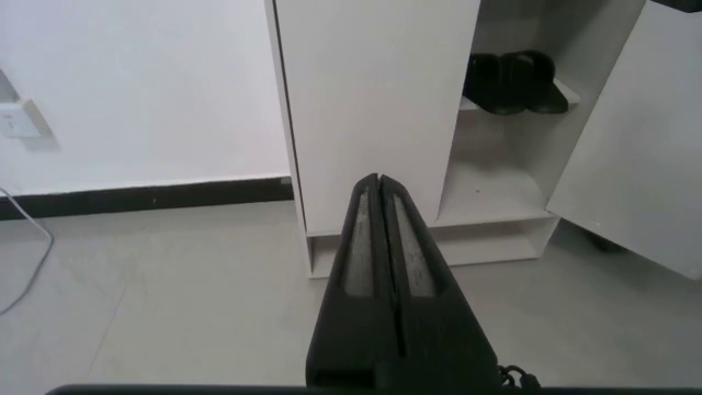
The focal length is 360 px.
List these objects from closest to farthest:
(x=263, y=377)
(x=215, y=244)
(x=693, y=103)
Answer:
(x=693, y=103)
(x=263, y=377)
(x=215, y=244)

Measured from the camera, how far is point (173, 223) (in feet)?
2.582

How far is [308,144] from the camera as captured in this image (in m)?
0.478

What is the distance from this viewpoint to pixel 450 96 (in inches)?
17.91

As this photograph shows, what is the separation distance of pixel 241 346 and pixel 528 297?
1.664ft

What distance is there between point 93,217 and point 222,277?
36.3cm

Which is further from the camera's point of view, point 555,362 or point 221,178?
point 221,178

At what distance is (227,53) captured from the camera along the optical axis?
2.063 feet

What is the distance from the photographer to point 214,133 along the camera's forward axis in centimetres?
72.2

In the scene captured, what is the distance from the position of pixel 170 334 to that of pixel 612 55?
769 millimetres

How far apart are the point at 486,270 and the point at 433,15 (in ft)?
1.584

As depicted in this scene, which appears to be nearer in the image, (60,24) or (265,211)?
(60,24)

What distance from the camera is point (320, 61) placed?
1.346 feet

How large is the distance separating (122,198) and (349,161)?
0.574 meters

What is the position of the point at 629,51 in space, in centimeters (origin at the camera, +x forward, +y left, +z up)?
(44.0, -34.6, 18.9)

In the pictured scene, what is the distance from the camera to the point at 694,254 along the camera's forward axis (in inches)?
19.95

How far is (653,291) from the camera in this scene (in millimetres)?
658

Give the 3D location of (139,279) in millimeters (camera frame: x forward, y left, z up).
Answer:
(683, 396, -144)

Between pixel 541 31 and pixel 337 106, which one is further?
pixel 541 31

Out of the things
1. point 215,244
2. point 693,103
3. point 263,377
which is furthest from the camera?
point 215,244

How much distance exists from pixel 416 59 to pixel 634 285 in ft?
1.998

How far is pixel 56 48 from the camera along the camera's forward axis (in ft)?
1.970

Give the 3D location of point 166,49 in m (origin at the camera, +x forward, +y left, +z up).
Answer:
(0.617, 0.314, 0.265)
